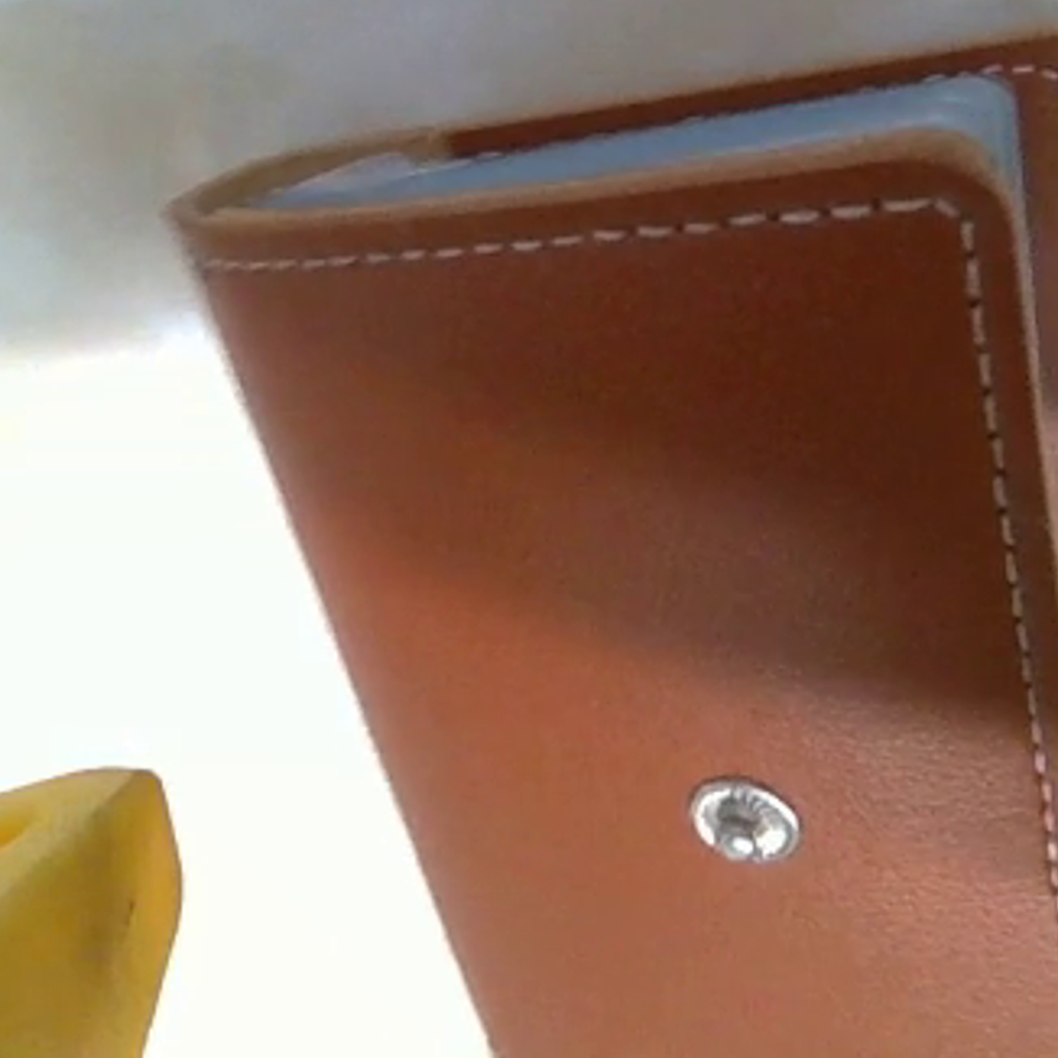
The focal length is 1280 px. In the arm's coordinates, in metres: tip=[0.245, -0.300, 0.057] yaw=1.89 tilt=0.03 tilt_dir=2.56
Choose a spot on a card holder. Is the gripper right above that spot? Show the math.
Card holder: pixel (696, 478)
Going straight down, the gripper lands at: (634, 692)
Gap right in the image ≈ 0.005 m
Gap up in the image ≈ 0.022 m
Image right, in the arm's axes = (cos(yaw), sin(yaw)) = (cos(1.89), sin(1.89)) = (-0.314, 0.949)
Image up, in the arm's axes = (-sin(yaw), cos(yaw)) = (-0.949, -0.314)
Move = gap right × image right + gap up × image up = 0.005 × (-0.314, 0.949) + 0.022 × (-0.949, -0.314) = (-0.022, -0.002) m
Target = tip + move = (0.245, -0.300) + (-0.022, -0.002) = (0.223, -0.302) m
Distance to move = √((-0.022)² + (-0.002)²) = 0.022 m
Lined up (within 0.02 m)? 0.022 ≥ 0.02, so no
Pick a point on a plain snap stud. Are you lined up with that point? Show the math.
Plain snap stud: pixel (738, 819)
Going straight down, the gripper lands at: (634, 692)
Gap right in the image ≈ 0.009 m
Gap up in the image ≈ -0.014 m
Image right, in the arm's axes = (cos(yaw), sin(yaw)) = (cos(1.89), sin(1.89)) = (-0.314, 0.949)
Image up, in the arm's axes = (-sin(yaw), cos(yaw)) = (-0.949, -0.314)
Move = gap right × image right + gap up × image up = 0.009 × (-0.314, 0.949) + (-0.014) × (-0.949, -0.314) = (0.010, 0.013) m
Target = tip + move = (0.245, -0.300) + (0.010, 0.013) = (0.255, -0.287) m
Distance to move = √(0.010² + 0.013²) = 0.016 m
Lined up (within 0.02 m)? 0.016 < 0.02, so yes
